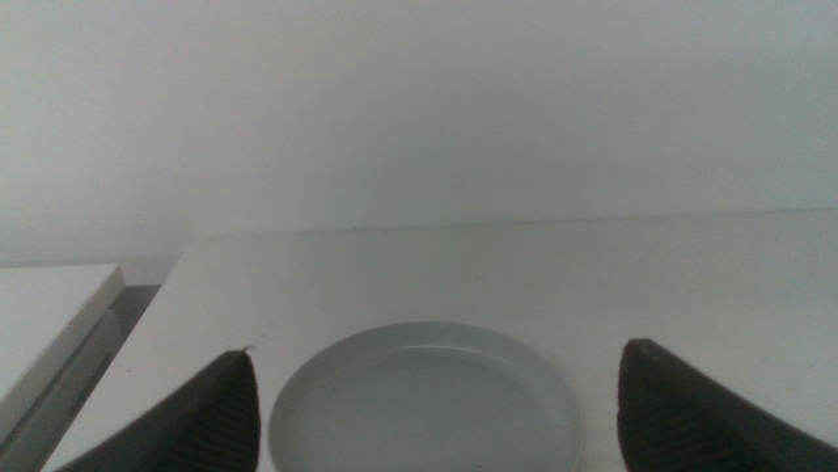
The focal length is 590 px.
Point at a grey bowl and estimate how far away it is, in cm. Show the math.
Location: (424, 413)
Endpoints: (279, 397), (574, 397)
Size in pixels = 574 - 279 = 295 px
Physical size: about 19.3 cm
Distance from the camera = focal length * physical size / size in pixels = 590 * 19.3 / 295 = 38.6 cm
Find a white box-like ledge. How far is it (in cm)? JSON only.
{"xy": [54, 315], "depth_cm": 51.8}
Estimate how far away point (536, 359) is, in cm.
42.4
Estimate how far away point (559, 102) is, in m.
0.62
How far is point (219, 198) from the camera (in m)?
0.64
